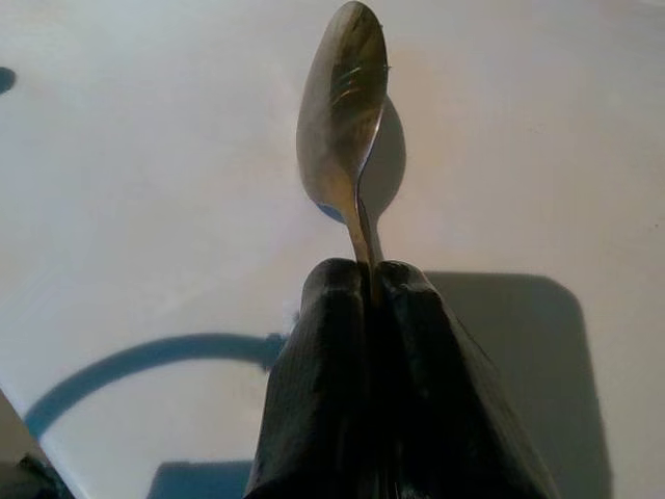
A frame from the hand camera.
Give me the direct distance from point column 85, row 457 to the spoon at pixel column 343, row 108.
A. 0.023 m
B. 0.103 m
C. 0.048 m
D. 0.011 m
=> B
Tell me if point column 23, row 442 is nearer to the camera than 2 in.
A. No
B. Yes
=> A
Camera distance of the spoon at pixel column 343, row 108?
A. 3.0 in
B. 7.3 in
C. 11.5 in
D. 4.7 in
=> D
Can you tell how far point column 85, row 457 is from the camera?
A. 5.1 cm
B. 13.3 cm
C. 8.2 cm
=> C
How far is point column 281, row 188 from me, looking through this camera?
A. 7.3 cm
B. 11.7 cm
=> B
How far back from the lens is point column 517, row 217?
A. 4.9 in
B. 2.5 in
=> A
